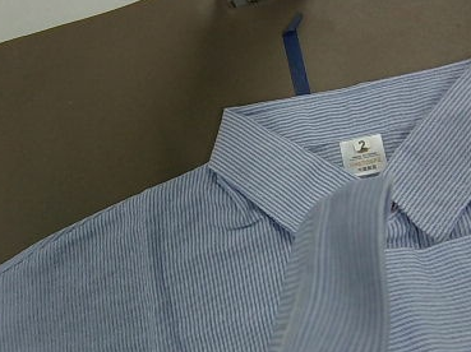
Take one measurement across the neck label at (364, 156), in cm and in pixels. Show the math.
Actual span ≈ 2.7 cm
Edges: (342, 161), (385, 152)
Apparent span = √((385 − 342)² + (161 − 152)²) = 44 px
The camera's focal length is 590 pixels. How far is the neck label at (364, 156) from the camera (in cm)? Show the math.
Distance from the camera = focal length × actual span ÷ apparent span = 590 × 2.7 ÷ 44 = 36.2 cm
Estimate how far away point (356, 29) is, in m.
0.395
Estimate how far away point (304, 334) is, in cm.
19.4
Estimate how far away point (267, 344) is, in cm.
34.6
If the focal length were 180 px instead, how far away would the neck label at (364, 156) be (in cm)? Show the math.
Distance from the camera = focal length × actual span ÷ apparent span = 180 × 2.7 ÷ 44 = 11.0 cm
